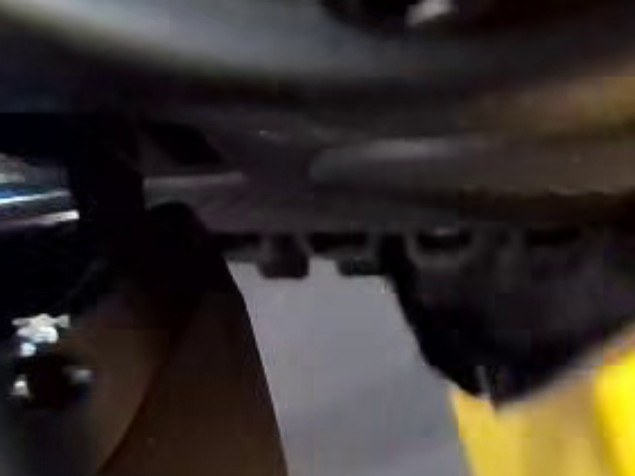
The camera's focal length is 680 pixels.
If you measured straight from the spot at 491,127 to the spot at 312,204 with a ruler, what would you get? 2.1 cm.
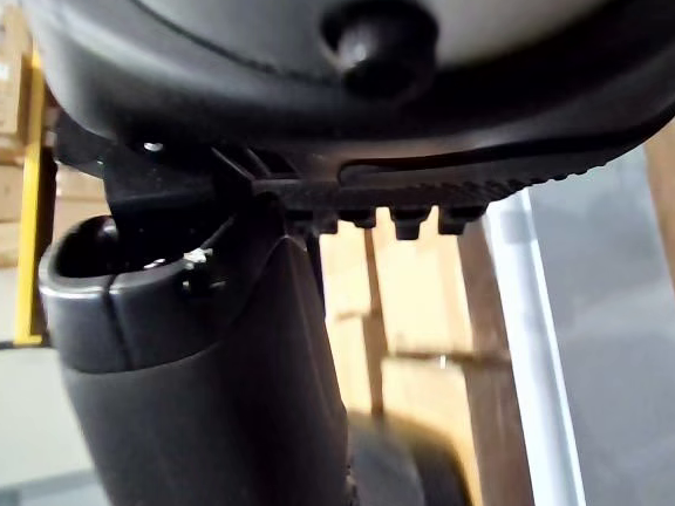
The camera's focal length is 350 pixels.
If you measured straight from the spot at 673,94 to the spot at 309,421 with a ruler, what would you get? 8.3 cm.
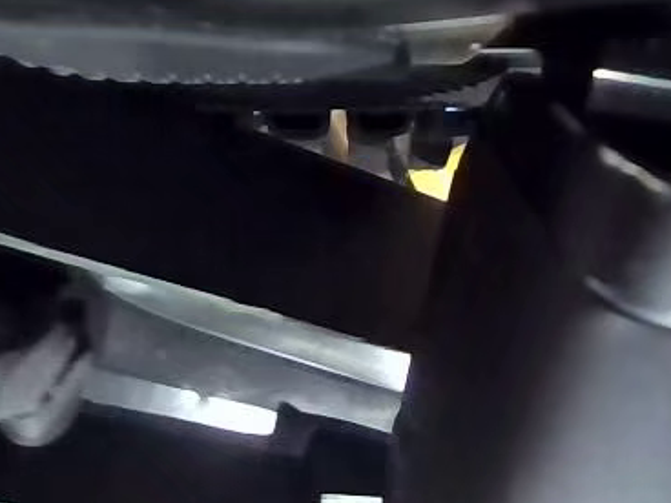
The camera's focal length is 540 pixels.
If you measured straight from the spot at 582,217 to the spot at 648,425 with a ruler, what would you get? 1.7 cm.
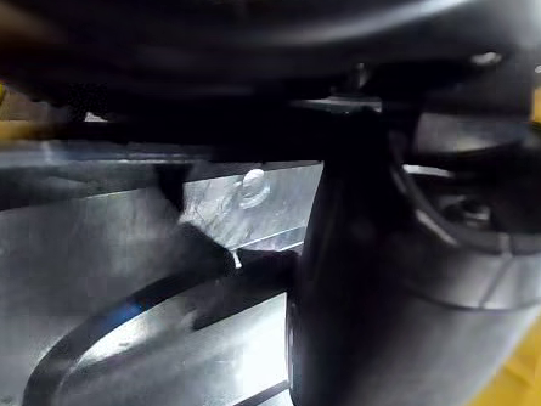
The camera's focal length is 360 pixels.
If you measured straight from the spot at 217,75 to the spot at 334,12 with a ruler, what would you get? 1.8 cm.
